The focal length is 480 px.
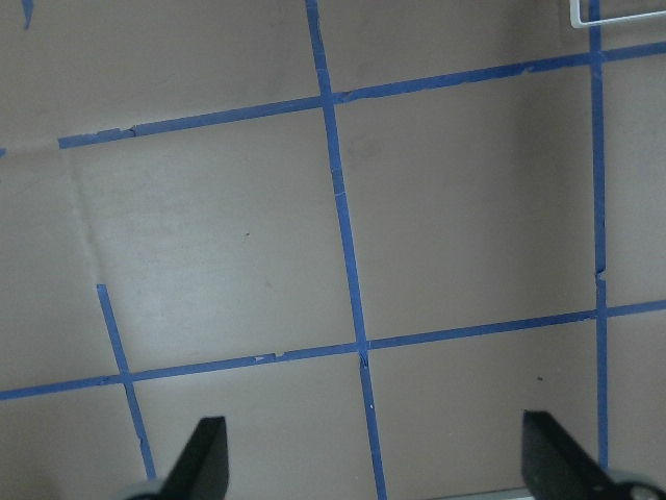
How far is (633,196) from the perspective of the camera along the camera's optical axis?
451 millimetres

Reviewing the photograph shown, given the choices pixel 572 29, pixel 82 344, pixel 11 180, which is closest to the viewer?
pixel 572 29

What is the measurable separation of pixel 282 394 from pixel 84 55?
0.372 metres

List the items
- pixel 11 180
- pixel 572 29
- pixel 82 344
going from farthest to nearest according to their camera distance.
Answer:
pixel 82 344, pixel 11 180, pixel 572 29

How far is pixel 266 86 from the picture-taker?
1.419 ft

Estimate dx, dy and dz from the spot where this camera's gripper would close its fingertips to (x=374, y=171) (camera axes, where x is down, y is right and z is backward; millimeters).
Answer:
(-131, 24, -289)

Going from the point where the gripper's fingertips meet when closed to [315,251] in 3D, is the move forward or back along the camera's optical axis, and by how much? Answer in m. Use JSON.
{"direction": "forward", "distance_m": 0.308}

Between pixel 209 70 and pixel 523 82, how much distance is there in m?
0.279

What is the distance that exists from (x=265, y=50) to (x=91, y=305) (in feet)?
0.988

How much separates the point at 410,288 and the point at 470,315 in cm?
6.7

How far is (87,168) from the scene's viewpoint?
0.452m

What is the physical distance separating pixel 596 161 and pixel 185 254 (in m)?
0.396

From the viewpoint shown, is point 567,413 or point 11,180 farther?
point 567,413

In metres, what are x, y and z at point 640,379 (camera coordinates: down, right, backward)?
(0.133, 0.314, -0.496)

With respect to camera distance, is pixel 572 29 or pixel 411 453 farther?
pixel 411 453

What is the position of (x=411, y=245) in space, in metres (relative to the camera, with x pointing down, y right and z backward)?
(-0.005, 0.073, -0.465)

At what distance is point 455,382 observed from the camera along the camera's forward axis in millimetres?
500

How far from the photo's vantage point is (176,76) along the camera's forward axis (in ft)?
1.416

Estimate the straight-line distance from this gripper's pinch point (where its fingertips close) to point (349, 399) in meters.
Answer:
0.360

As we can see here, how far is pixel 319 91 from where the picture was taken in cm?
43.2

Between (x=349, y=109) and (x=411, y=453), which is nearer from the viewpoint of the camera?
(x=349, y=109)

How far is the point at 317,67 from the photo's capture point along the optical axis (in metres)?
0.428

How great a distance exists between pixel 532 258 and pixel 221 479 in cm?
40.1

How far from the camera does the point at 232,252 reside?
1.542 ft

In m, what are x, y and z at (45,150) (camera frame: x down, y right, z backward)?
(-0.093, -0.270, -0.449)

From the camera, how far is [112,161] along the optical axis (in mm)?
450

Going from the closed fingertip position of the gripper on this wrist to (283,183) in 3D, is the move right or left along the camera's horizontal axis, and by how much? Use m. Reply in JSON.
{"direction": "left", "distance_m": 0.060}
